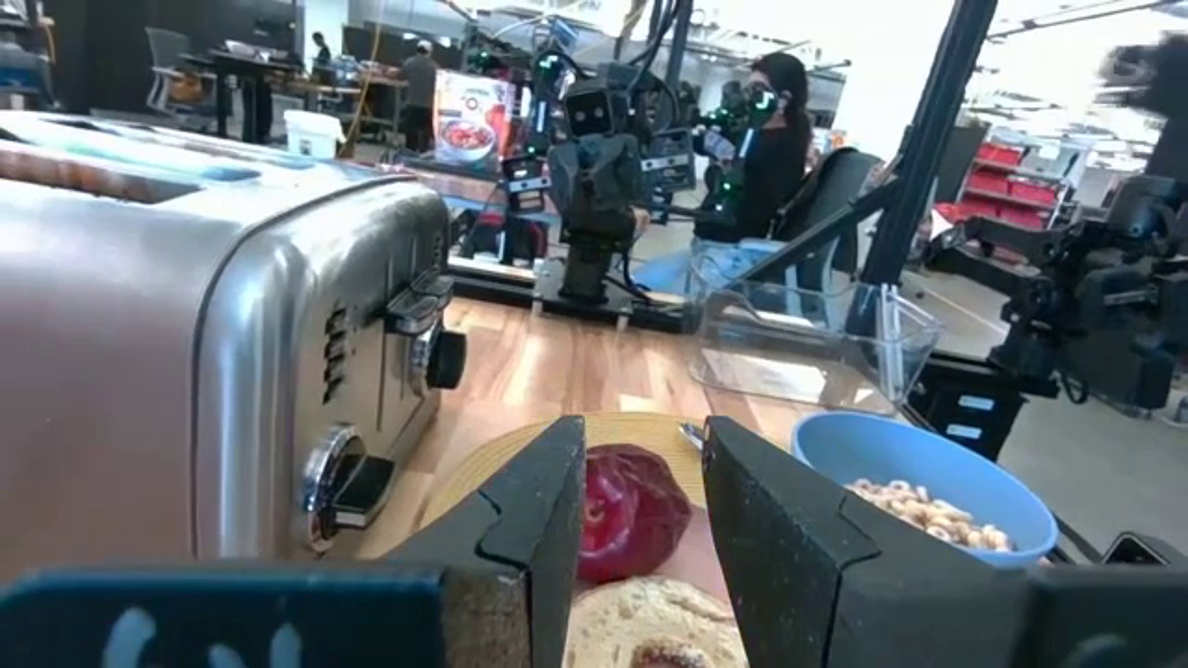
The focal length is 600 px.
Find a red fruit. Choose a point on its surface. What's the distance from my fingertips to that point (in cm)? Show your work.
Where the fingertips would meet: at (653, 444), depth ≈ 11.0 cm
Red fruit: at (637, 501), depth ≈ 29.7 cm
Ahead = object depth − fingertip depth = 29.7 − 11.0 = 18.7 cm
Right of the fingertips ≈ 1.0 cm
Down from the fingertips ≈ 6.1 cm
Total distance = √(ahead² + right² + down²) = √(18.7² + 1.0² + 6.1²) = 19.7 cm
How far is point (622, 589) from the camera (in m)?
0.29
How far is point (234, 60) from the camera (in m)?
4.78
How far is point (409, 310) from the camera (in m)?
0.30
